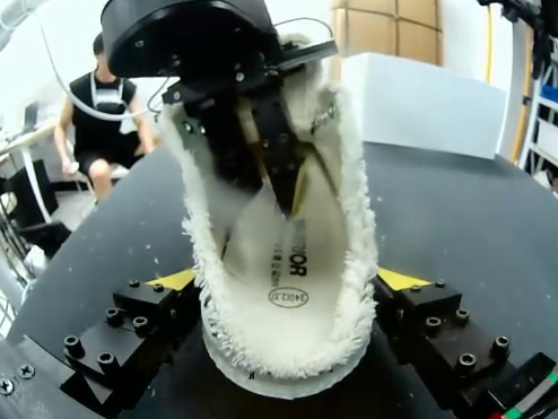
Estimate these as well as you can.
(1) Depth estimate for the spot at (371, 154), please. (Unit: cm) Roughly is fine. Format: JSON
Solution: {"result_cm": 31}
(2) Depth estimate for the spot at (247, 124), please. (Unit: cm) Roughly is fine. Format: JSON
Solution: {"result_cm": 14}
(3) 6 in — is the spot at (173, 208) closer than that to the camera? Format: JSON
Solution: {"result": false}
